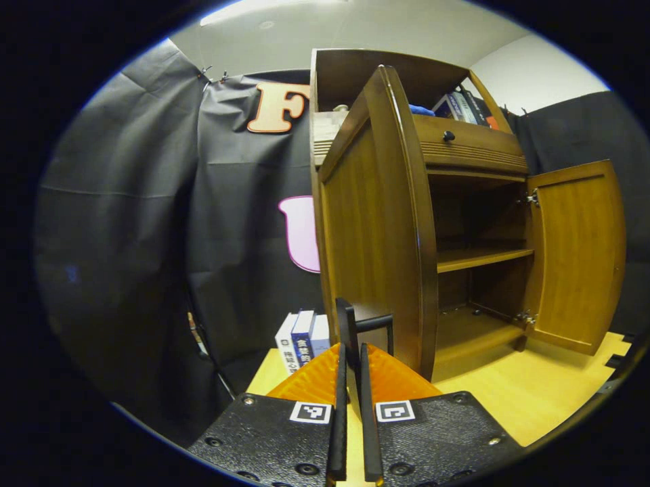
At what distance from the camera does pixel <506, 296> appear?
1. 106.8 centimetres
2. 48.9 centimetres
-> 2. 48.9 centimetres
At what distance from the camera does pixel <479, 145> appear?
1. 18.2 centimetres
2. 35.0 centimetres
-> 2. 35.0 centimetres
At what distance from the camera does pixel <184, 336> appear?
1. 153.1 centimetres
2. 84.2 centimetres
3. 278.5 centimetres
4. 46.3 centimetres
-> 4. 46.3 centimetres
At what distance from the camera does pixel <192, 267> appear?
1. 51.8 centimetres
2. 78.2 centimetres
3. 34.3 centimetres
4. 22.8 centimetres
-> 1. 51.8 centimetres
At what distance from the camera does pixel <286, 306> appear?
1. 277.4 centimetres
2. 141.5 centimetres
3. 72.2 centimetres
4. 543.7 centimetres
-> 3. 72.2 centimetres
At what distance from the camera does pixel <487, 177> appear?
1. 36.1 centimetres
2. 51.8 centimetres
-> 1. 36.1 centimetres
